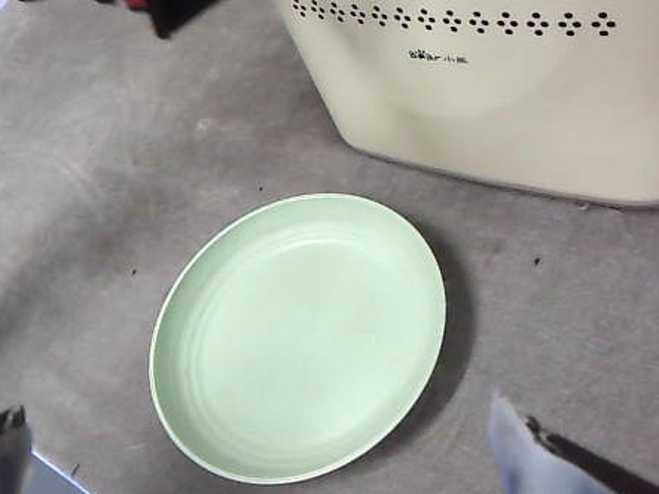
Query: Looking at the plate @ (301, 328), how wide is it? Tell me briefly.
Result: About 19.6 cm.
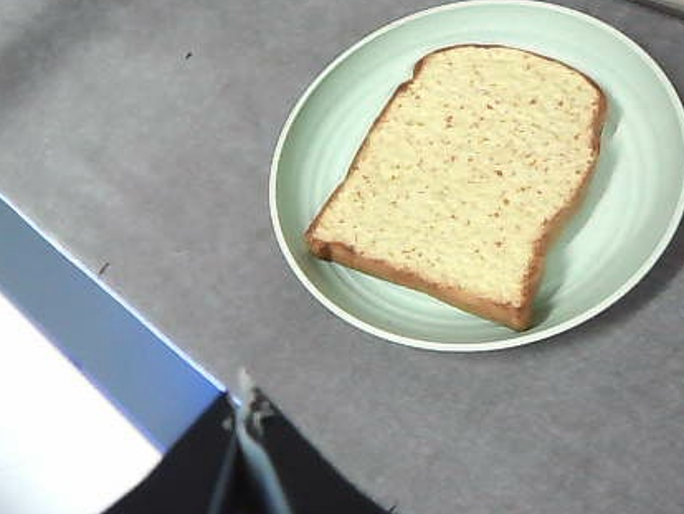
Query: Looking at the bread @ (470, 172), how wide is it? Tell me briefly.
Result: About 11.0 cm.
